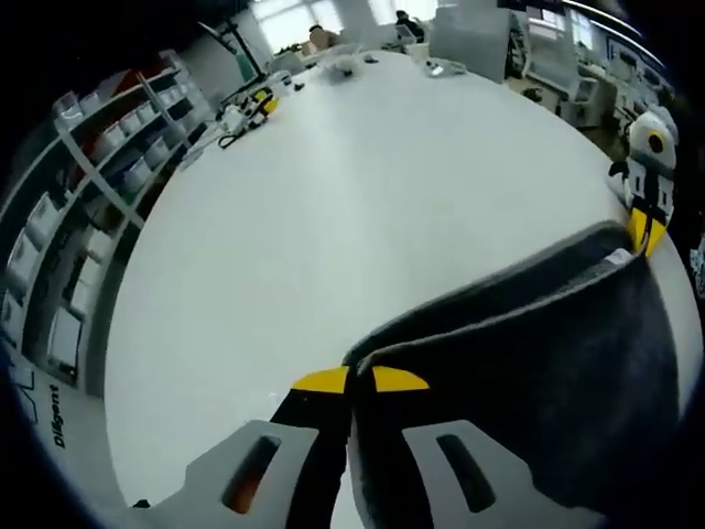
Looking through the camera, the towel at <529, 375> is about 12.5 centimetres away.
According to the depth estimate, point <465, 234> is 20.4 centimetres from the camera.
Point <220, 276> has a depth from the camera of 27.7 centimetres.
